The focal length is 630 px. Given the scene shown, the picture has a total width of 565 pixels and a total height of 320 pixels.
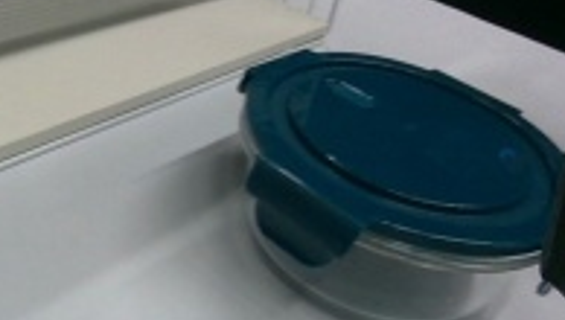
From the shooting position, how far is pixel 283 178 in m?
0.245

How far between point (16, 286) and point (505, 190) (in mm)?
204

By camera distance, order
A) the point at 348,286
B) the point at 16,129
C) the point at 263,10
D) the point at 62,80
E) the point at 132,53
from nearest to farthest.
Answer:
1. the point at 348,286
2. the point at 16,129
3. the point at 62,80
4. the point at 132,53
5. the point at 263,10

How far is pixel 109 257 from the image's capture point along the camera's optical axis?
278 mm

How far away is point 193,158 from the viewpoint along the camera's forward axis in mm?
354

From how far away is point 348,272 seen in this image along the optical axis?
28.2 cm

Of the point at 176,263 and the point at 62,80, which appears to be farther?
the point at 62,80

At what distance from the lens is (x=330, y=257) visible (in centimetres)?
23.9

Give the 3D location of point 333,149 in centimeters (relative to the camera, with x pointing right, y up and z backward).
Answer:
(2.0, 0.4, -26.4)

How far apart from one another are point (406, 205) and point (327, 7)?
370 millimetres

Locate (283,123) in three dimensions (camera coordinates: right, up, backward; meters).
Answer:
(0.000, 0.016, -0.276)

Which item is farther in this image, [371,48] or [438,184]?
[371,48]

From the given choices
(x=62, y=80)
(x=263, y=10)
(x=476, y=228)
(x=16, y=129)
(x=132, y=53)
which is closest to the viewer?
(x=476, y=228)

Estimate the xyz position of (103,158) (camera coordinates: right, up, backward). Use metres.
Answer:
(-0.097, 0.001, -0.334)

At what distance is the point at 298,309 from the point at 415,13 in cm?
42.5

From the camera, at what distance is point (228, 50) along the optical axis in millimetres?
441

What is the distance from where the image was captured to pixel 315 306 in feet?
0.946

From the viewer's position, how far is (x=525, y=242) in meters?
0.251

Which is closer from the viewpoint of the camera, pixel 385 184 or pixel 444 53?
pixel 385 184

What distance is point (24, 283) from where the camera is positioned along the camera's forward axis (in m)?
0.252

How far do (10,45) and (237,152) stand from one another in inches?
6.29

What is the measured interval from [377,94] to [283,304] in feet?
0.358

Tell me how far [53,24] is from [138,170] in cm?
14.8
